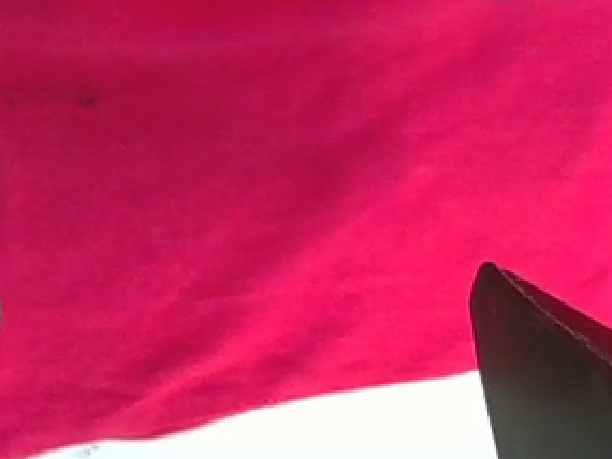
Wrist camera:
<question>Pixel column 170, row 269 closer than 400 millimeters to the lens?</question>
<answer>yes</answer>
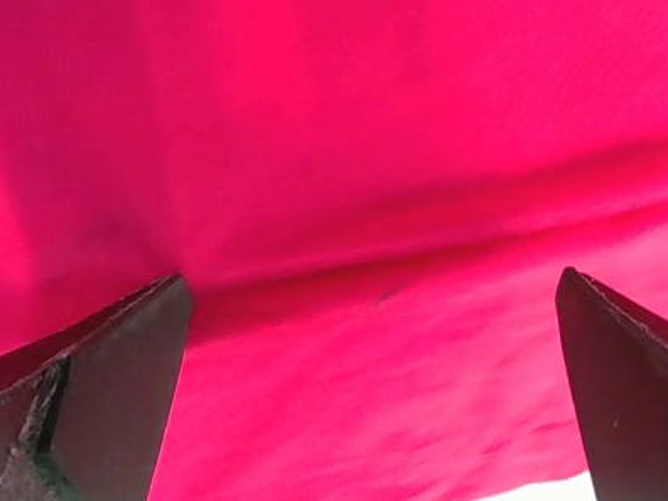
<question>Pixel column 500, row 186 closer than 200 millimeters to the lens?</question>
<answer>yes</answer>
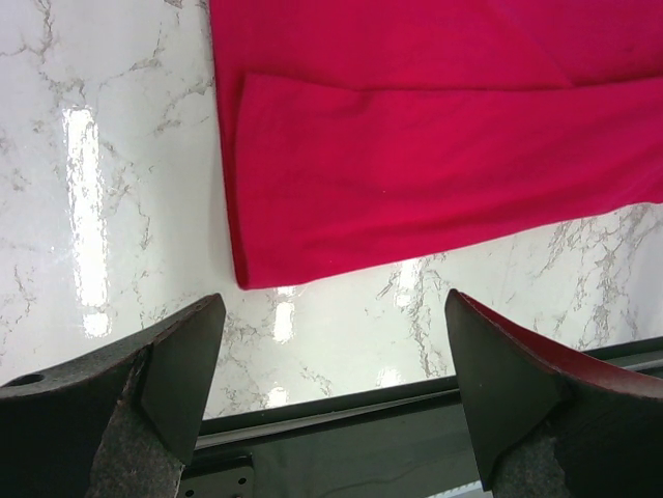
<question>Pixel column 153, row 112 closer than 400 millimeters to the lens?</question>
<answer>yes</answer>
